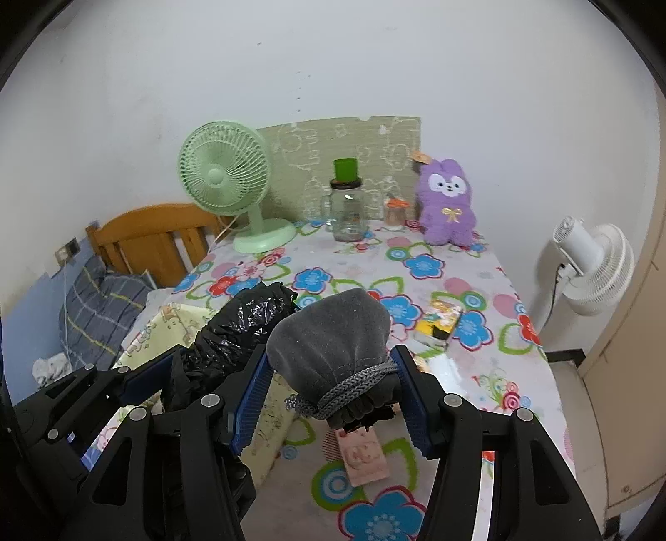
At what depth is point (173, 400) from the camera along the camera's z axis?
10.5 centimetres

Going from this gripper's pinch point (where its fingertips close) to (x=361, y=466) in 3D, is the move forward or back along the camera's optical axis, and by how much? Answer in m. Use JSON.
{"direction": "forward", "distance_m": 0.076}

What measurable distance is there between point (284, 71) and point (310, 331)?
683 millimetres

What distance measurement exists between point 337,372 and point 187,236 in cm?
89.0

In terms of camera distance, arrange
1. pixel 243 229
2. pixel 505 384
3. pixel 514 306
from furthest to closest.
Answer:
pixel 243 229 > pixel 514 306 > pixel 505 384

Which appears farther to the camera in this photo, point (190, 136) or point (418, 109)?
point (418, 109)

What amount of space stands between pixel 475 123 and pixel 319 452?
2.416ft

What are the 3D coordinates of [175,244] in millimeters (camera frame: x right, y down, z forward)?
(-602, -160, 855)

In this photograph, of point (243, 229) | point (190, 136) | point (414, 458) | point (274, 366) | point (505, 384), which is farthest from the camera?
point (243, 229)

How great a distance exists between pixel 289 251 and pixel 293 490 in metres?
0.486

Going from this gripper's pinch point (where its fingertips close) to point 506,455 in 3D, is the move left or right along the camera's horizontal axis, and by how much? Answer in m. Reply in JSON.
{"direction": "right", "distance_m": 0.052}

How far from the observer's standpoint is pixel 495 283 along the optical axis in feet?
1.362

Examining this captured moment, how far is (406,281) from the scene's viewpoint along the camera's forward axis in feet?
1.470

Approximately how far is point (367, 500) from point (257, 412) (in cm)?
19.2

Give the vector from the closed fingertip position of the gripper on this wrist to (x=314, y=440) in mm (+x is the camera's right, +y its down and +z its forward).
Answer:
(-19, 131, 112)

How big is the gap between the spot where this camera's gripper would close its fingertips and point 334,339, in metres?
0.033

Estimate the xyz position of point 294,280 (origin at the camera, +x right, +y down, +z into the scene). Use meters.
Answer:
(-0.070, -0.009, 0.488)

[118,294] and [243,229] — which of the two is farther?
[118,294]

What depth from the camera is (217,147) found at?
1.352 feet

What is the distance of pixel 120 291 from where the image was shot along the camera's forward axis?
792mm

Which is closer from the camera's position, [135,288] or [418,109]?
[418,109]

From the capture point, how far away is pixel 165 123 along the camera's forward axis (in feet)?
1.898

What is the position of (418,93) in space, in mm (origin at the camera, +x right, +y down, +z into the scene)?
(213, -463, 466)

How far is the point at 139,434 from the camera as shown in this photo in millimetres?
51

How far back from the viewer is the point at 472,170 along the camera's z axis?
55.2cm

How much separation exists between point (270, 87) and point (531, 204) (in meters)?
0.793

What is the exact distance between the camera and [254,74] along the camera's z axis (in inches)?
19.00
